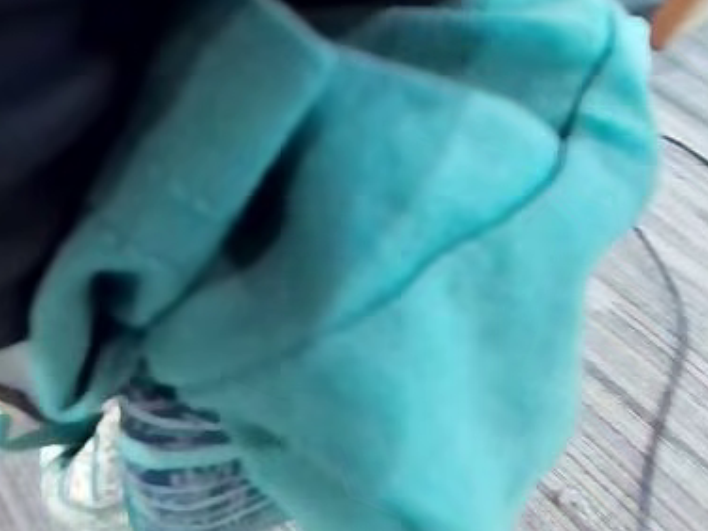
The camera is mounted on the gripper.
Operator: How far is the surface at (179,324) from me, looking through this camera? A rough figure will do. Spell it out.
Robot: seven centimetres
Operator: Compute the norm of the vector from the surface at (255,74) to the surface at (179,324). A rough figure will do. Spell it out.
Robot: three centimetres
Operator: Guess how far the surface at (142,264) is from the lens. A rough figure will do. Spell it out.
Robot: seven centimetres
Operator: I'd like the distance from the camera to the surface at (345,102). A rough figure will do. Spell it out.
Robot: seven centimetres
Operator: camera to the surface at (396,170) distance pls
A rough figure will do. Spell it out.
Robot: seven centimetres
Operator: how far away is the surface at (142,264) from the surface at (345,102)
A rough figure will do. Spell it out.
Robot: three centimetres
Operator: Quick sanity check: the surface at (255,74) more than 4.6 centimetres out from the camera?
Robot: yes
